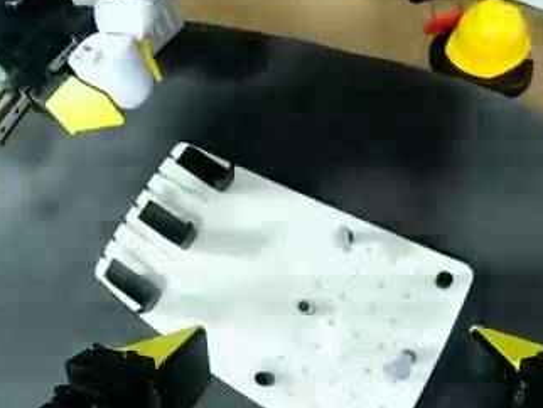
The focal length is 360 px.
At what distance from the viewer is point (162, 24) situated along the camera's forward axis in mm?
457

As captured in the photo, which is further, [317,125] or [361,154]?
[317,125]

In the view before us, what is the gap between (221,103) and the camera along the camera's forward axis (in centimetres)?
38.0

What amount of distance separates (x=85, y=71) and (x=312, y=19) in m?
1.711

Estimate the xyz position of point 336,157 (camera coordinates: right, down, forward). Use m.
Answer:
(0.056, -0.041, 0.310)

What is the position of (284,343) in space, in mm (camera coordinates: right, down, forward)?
(6, 100, 244)

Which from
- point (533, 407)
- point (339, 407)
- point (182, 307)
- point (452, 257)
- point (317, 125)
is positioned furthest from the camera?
point (317, 125)

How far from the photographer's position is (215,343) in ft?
0.847

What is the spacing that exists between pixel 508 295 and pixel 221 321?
21.9 cm

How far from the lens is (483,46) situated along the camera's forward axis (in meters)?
0.739

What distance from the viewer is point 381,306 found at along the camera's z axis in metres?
0.236

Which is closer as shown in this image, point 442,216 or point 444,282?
point 444,282

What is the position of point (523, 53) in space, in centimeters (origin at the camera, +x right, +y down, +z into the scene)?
(65.7, -42.5, 72.6)

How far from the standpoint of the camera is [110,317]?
0.299 metres

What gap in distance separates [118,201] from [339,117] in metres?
0.243

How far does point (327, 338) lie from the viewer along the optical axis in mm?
237

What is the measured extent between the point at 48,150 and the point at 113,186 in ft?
0.607

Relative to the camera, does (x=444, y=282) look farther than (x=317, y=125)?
No

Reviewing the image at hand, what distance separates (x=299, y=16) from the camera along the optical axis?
163.9 cm

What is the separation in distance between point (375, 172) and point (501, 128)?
5.21 inches

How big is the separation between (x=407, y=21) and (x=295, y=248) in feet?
5.225

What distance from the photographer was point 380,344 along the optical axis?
0.224 m

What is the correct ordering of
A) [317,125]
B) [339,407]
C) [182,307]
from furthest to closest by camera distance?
[317,125]
[182,307]
[339,407]
